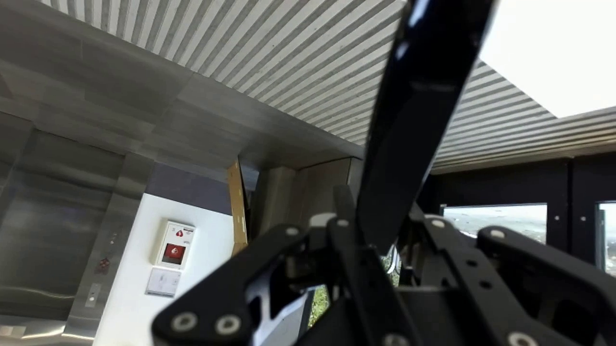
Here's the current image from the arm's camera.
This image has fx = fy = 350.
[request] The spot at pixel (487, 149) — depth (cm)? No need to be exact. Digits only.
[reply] 233
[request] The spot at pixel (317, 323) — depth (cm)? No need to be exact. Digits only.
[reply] 8
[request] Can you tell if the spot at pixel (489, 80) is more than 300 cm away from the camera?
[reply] No
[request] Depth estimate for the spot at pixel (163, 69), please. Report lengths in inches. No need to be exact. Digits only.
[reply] 85
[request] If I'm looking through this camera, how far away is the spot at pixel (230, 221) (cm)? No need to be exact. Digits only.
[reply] 484
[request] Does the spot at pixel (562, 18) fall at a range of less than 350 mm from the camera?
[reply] Yes
